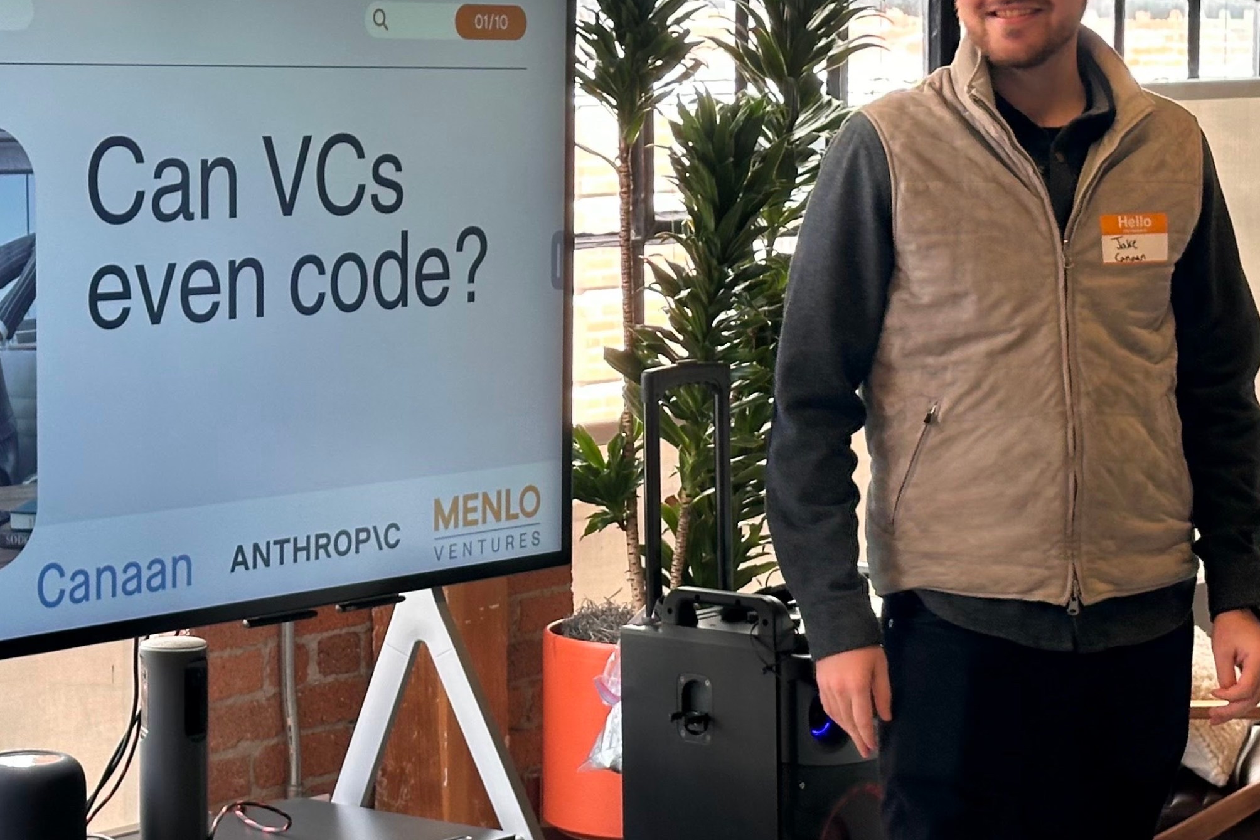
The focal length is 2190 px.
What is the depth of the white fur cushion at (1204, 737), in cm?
380.1
